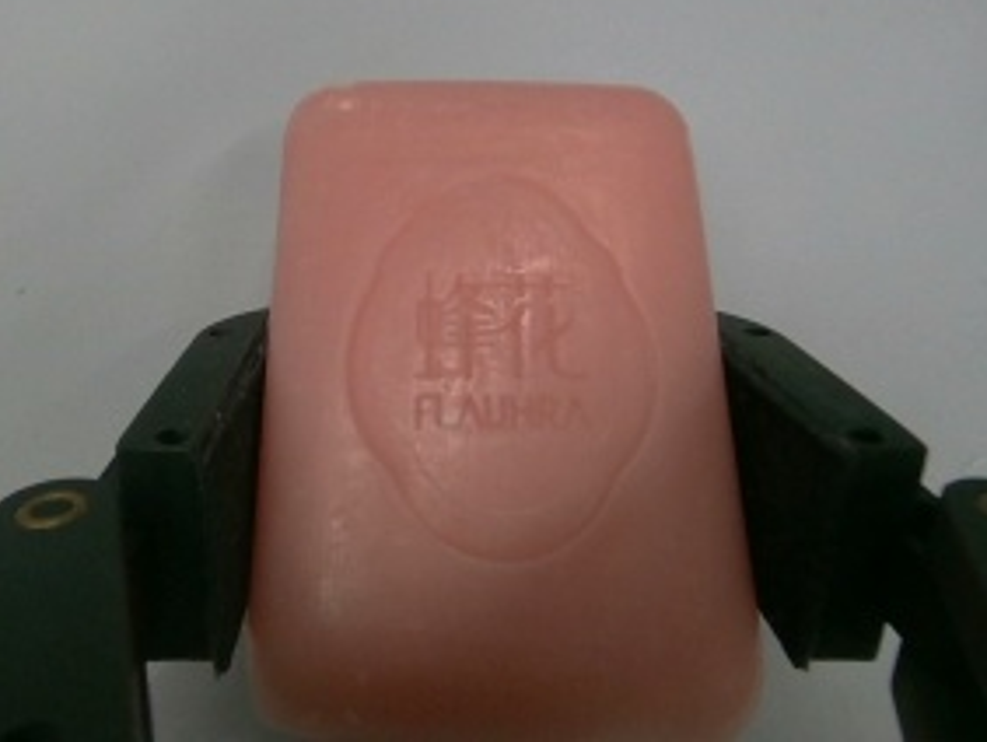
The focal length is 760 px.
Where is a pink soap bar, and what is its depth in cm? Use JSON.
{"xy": [505, 593], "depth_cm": 6.7}
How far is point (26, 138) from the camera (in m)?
0.125
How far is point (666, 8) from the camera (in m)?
0.132
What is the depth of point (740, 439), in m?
0.078
